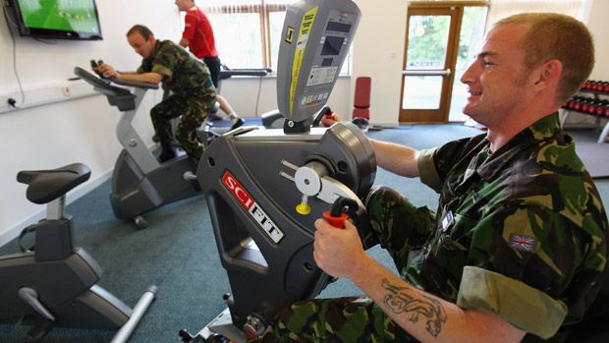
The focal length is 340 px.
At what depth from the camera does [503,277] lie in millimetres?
669

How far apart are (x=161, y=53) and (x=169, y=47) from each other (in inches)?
3.8

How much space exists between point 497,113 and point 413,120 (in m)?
5.08

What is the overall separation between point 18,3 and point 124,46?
146 cm

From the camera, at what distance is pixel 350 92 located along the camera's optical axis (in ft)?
18.1

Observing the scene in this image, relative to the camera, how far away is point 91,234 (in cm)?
236

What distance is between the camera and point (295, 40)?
79 centimetres

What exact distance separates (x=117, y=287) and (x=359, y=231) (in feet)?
4.68

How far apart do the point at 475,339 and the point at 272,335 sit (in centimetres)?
54

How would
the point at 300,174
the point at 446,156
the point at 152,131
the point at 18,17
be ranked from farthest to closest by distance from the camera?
the point at 152,131
the point at 18,17
the point at 446,156
the point at 300,174

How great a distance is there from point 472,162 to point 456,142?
0.69 ft

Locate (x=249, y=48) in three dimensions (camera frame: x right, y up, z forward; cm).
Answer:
(-93, 210, 575)

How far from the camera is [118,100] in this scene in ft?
7.52

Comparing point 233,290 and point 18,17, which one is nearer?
point 233,290

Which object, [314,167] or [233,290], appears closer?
[314,167]

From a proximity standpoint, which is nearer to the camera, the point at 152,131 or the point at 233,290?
the point at 233,290

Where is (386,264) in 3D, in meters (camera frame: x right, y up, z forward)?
(0.49, -0.56, 2.00)

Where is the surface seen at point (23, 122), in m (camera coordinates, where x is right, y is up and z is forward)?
(-1.99, 0.35, 2.38)

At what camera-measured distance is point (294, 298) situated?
109cm

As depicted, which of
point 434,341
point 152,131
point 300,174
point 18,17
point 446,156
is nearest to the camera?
point 434,341

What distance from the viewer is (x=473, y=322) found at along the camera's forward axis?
0.69 metres

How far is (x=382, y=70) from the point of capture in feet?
16.9

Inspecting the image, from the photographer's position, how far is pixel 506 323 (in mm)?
675
